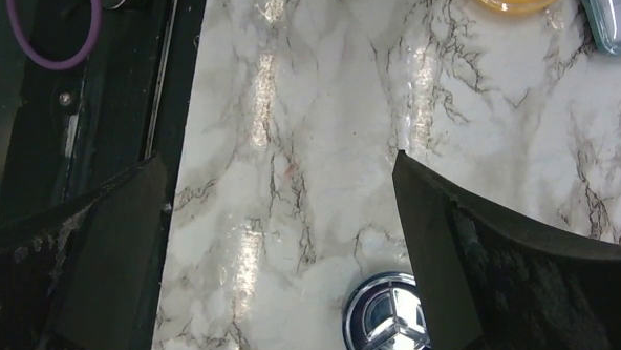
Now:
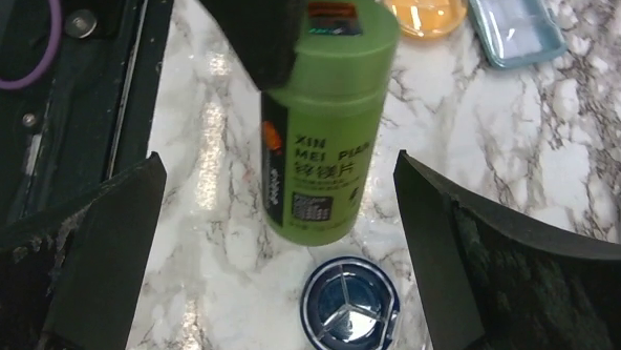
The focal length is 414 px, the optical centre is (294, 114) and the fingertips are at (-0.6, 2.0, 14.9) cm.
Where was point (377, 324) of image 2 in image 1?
[425, 348]
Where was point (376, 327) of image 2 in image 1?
out of view
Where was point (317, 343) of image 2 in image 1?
out of view
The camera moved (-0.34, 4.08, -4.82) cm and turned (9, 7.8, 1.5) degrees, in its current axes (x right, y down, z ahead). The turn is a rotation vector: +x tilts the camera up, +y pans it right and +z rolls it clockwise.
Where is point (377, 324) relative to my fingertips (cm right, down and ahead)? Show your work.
Match in image 1: (425, 348)
Lens distortion: small
With the camera's turn undone = (425, 348) rotated by (-9, -7.8, -1.5) degrees = (383, 429)
Shift in y = 429 - 324 = 105 px
Pixels from centre = 429 - 114 = 315 px
Depth = (focal length * move down - pixels from centre * move ahead) / shift = (414 * 4.08 - 315 * (-4.82)) / 105 = (1689.12 - (-1518.3)) / 105 = 3207.42 / 105 = 30.5 cm
Right of the camera = (x - centre x) * depth / focal length = (377 - 294) * 30.5 / 414 = 6.1 cm
Down from the camera = (y - centre y) * depth / focal length = (324 - 114) * 30.5 / 414 = 15.5 cm
From the fingertips = (right, down, depth) - fingertips = (6.1, 15.5, 30.5) - (-0.6, 2.0, 14.9) = (6.7, 13.5, 15.6) cm
Between the fingers? no
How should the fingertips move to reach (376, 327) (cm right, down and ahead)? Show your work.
Match in image 1: out of view, so can't triangulate
Depth ~ 30.4 cm
Right of the camera ~ 6.1 cm
Down from the camera ~ 15.8 cm
From the fingertips = (right, down, depth) - fingertips = (6.1, 15.8, 30.4) - (-0.6, 2.0, 14.9) = (6.7, 13.8, 15.5) cm
Between the fingers? no
